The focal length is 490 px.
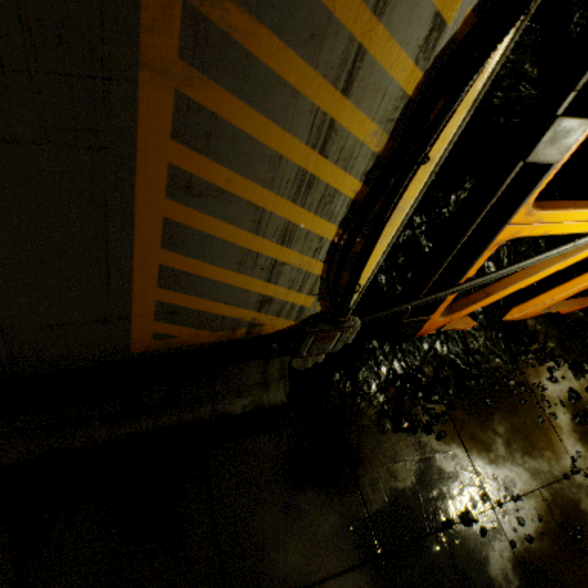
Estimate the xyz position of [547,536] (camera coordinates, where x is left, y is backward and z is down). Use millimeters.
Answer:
(-2940, -5512, 2781)

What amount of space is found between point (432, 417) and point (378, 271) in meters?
1.97

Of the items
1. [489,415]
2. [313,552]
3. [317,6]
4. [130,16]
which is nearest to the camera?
[130,16]

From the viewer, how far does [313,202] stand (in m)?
3.57

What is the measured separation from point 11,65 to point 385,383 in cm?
495

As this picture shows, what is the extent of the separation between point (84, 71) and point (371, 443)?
4699 mm

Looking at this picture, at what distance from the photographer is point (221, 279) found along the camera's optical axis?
4066 mm

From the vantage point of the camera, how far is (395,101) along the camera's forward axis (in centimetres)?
296

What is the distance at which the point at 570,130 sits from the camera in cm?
360

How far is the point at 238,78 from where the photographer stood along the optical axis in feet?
8.44

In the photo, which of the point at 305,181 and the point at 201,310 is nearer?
the point at 305,181

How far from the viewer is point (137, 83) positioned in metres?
2.47

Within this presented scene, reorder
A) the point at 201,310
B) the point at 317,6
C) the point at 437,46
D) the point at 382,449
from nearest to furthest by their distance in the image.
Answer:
the point at 317,6
the point at 437,46
the point at 201,310
the point at 382,449

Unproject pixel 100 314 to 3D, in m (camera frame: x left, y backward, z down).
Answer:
(1.44, -4.02, 0.14)

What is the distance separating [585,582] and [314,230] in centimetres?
504

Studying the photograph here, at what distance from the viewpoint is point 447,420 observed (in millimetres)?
6070

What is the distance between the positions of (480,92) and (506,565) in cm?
490

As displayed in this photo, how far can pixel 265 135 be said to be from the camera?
2938 millimetres

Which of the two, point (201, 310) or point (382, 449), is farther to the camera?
point (382, 449)

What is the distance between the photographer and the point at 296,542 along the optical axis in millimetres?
4944

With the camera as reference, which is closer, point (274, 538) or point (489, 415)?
point (274, 538)

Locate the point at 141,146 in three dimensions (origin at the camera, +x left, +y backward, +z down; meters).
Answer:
(0.82, -2.79, -0.83)

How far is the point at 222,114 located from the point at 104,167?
0.72m
